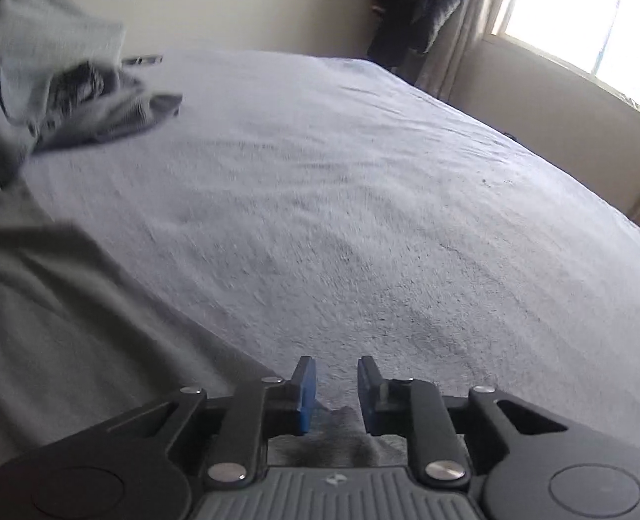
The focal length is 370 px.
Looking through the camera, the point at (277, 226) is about 30 centimetres away.
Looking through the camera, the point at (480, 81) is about 201 centimetres away.
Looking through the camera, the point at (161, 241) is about 25 centimetres away.
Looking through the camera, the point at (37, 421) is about 12 centimetres away.
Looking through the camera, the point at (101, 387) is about 15 centimetres away.
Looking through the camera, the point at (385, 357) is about 22 centimetres away.
